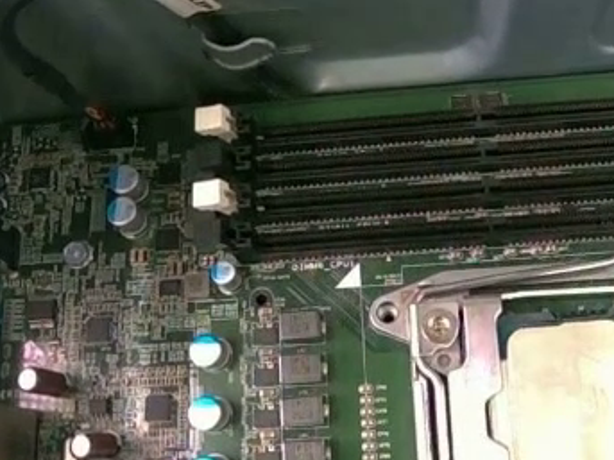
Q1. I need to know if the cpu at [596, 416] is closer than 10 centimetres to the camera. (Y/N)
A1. N.

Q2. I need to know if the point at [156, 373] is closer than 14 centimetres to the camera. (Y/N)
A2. N.

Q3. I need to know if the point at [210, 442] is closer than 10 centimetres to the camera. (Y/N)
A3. N.

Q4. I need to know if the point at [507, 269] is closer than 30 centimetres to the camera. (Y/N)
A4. Y.

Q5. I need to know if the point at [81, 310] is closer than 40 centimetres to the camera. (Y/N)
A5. Y.

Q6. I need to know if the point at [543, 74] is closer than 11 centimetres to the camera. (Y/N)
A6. N.

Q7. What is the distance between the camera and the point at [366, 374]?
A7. ~17.3 centimetres.

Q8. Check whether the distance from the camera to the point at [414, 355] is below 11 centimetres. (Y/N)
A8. N.

